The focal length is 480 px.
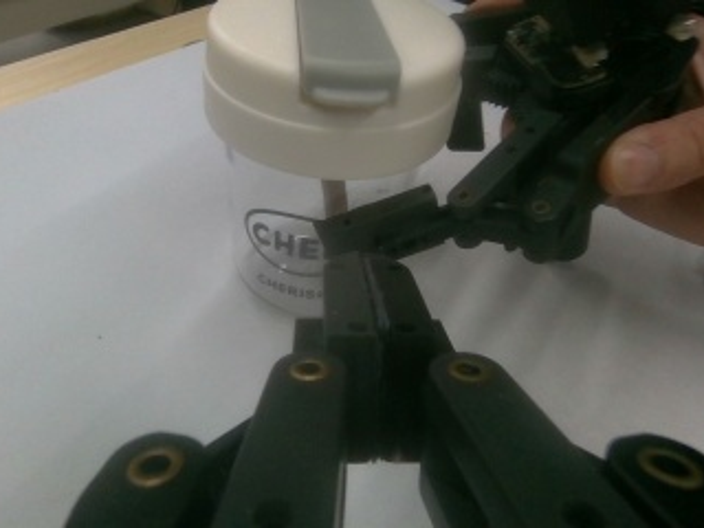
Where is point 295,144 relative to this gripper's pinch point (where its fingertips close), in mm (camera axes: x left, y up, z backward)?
(16, 40, -16)

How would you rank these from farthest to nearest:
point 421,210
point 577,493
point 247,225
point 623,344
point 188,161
point 188,161 > point 623,344 > point 247,225 > point 421,210 > point 577,493

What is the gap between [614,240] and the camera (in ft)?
0.91

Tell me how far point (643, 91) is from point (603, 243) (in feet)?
0.48

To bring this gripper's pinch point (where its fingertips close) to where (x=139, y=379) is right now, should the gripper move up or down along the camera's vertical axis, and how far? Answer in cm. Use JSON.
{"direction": "down", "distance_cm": 3.7}

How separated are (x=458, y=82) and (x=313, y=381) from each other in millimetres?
111

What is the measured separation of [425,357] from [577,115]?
112mm

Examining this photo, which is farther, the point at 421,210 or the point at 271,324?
the point at 271,324

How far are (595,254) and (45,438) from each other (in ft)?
0.89

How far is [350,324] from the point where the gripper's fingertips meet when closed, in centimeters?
3.1

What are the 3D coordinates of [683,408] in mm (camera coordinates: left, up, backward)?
(-136, -60, -207)

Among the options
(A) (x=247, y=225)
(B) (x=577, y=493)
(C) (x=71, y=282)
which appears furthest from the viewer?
(C) (x=71, y=282)

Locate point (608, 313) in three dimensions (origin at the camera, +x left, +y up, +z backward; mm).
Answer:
(-122, -24, -238)

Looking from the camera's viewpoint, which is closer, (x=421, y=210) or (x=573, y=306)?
(x=421, y=210)

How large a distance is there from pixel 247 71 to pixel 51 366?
13.9 centimetres

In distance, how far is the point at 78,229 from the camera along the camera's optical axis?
0.743ft

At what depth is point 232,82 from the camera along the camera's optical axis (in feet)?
0.42

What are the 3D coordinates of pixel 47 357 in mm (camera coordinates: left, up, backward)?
(121, -37, -180)

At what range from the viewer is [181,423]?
171mm

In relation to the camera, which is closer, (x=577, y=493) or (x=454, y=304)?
(x=577, y=493)

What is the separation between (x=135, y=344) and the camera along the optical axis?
0.622 feet

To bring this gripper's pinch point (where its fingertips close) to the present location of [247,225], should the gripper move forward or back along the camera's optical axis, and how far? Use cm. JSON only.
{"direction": "forward", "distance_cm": 5.7}

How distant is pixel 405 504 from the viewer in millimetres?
164

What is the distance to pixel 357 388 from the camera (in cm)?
7.9

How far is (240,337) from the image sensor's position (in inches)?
7.84

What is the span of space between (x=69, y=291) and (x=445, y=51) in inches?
7.08

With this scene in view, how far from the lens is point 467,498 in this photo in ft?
0.21
